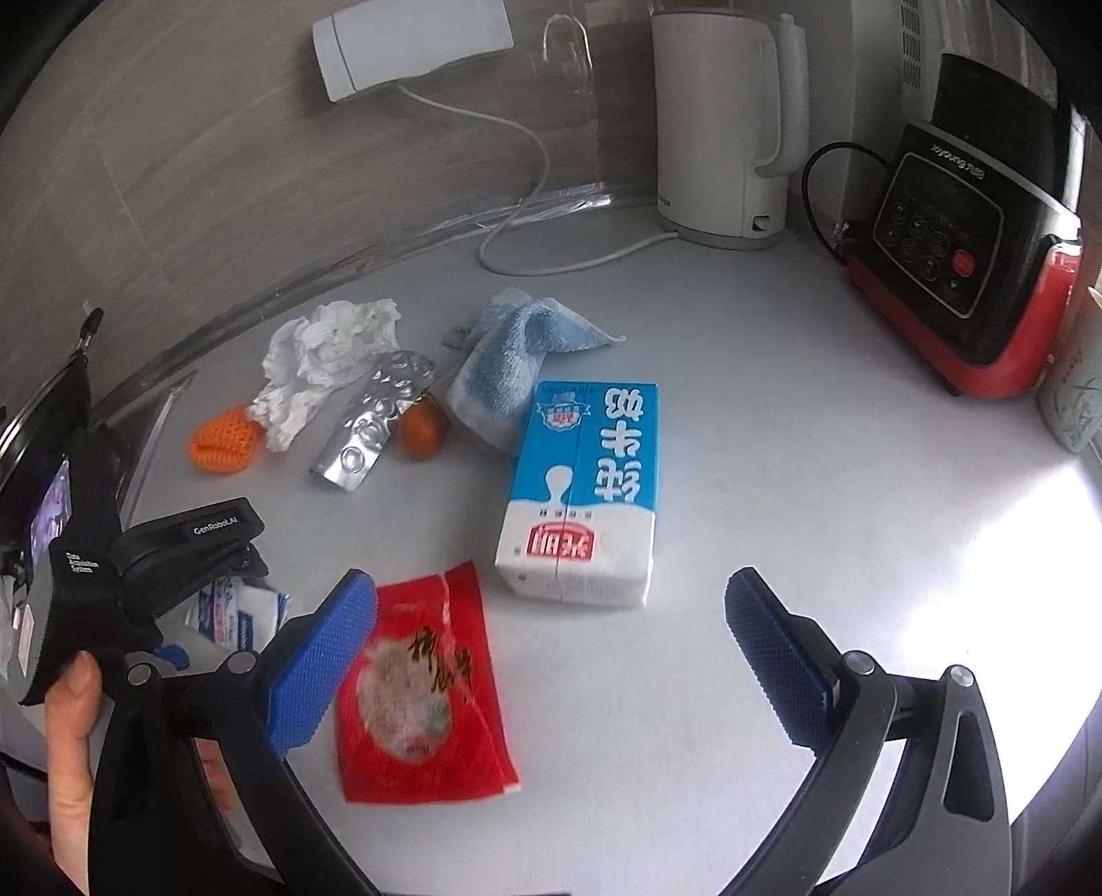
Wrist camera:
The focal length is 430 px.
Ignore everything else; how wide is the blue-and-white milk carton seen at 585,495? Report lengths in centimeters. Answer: Approx. 6.3 centimeters
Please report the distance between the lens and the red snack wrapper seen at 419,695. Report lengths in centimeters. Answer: Approx. 16.7 centimeters
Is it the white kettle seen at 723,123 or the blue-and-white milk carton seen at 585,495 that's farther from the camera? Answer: The white kettle
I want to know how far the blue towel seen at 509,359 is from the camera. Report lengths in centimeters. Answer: Approx. 21.3 centimeters
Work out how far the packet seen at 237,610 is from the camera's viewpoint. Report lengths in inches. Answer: Approx. 7.9 inches
